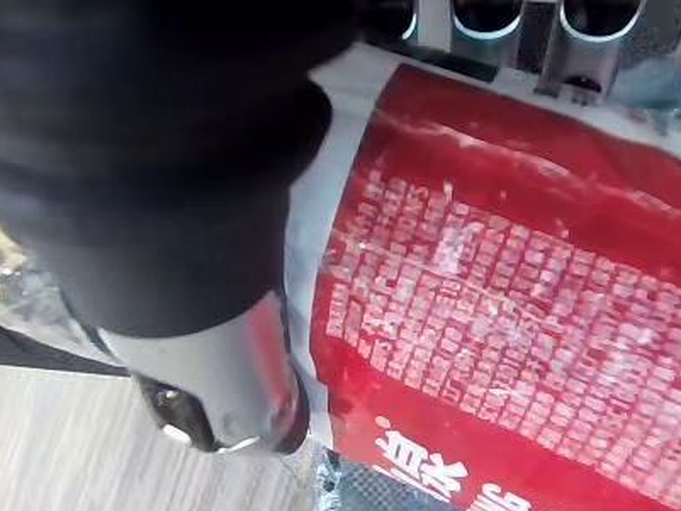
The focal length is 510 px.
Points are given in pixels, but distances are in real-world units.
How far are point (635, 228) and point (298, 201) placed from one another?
0.05 m

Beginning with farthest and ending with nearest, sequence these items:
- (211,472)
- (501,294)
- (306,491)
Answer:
(211,472) → (306,491) → (501,294)

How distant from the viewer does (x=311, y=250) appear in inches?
3.14

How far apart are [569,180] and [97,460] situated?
1.51 metres

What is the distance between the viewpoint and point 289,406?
0.09 m

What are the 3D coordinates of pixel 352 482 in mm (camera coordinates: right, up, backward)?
(5, -95, -212)

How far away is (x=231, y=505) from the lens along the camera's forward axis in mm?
757

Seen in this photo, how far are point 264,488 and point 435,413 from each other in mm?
697

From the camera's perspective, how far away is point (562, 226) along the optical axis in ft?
0.23

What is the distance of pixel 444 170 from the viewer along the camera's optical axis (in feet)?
0.25

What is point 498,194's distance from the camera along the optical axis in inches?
2.90

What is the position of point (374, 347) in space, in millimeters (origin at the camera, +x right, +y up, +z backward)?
(6, -15, -81)

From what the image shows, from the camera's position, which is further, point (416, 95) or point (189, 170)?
point (416, 95)

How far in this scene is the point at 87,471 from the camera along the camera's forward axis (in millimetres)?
1376

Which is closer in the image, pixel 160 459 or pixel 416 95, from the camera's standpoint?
pixel 416 95

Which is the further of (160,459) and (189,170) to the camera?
(160,459)

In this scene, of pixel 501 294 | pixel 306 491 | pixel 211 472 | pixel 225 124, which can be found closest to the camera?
pixel 225 124

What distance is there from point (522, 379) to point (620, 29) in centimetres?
6.7

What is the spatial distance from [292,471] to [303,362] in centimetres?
63.5

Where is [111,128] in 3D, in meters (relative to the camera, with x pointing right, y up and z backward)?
(-0.020, 0.011, -0.048)

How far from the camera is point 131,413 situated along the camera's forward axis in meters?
1.26

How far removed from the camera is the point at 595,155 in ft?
0.25

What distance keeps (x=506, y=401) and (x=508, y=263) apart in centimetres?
2.2
